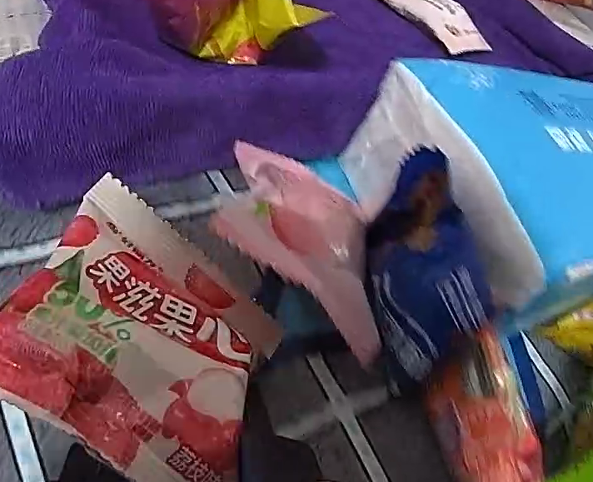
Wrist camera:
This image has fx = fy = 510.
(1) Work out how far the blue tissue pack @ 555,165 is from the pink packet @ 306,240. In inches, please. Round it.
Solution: 3 in
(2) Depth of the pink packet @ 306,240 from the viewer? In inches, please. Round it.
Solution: 5 in
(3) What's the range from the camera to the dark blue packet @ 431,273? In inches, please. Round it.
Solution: 5 in
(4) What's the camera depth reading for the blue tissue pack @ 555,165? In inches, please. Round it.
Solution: 6 in
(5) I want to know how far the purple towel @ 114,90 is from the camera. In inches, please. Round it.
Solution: 5 in
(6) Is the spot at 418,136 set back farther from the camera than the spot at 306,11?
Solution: No
